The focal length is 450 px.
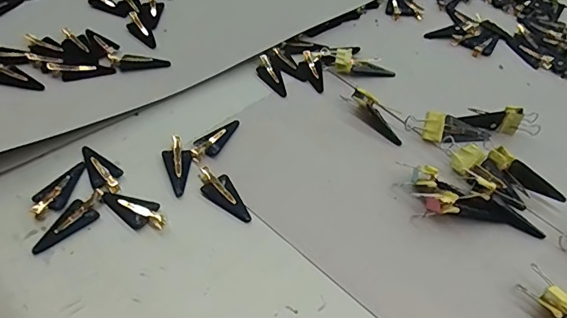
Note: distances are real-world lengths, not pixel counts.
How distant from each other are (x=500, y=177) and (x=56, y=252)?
365 mm

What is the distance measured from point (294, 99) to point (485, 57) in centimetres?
24.5

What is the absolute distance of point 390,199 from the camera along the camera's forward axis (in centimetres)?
38.7

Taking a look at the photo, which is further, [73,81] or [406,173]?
[73,81]

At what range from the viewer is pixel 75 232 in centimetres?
34.3

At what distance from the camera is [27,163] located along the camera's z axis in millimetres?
385

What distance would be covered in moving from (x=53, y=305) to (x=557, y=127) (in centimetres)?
47.5

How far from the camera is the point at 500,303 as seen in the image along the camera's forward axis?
0.324 meters

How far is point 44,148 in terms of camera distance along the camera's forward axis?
39.1cm

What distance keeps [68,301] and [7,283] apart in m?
0.046

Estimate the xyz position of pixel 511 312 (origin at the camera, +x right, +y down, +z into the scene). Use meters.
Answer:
(0.161, 0.109, 0.320)

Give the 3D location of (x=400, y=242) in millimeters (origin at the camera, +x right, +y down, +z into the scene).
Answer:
(92, 66, 358)

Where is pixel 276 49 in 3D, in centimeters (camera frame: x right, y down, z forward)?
(-0.7, -12.5, 51.8)

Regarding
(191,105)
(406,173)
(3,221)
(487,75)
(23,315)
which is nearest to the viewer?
(23,315)

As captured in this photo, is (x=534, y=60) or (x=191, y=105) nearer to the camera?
(x=191, y=105)

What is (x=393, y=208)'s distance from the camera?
0.381m

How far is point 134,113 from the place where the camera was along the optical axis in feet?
1.424

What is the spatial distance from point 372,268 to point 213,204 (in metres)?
0.136

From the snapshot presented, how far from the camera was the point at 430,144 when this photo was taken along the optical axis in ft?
1.423

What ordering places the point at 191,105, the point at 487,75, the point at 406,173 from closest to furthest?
the point at 406,173 < the point at 191,105 < the point at 487,75

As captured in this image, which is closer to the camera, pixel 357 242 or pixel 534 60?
pixel 357 242

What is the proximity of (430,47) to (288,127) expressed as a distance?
0.228m

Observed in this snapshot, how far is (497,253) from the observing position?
1.146 ft
